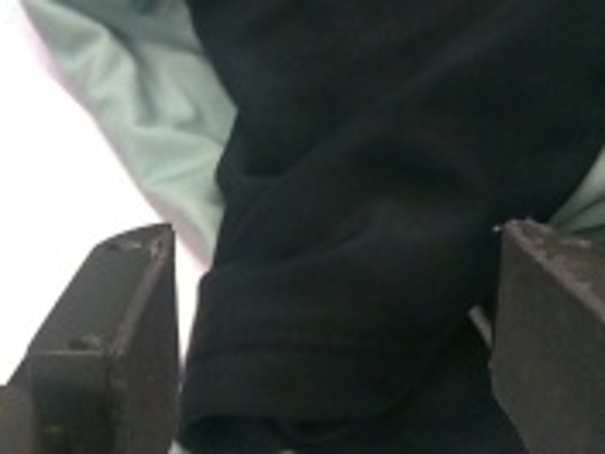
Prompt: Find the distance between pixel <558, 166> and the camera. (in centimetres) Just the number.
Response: 15.2

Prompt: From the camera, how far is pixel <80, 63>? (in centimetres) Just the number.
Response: 25.0

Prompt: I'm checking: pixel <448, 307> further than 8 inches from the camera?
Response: no

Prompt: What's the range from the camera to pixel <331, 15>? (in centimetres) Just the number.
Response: 18.4

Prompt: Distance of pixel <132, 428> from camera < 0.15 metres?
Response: yes

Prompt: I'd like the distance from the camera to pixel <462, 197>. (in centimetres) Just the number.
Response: 14.9

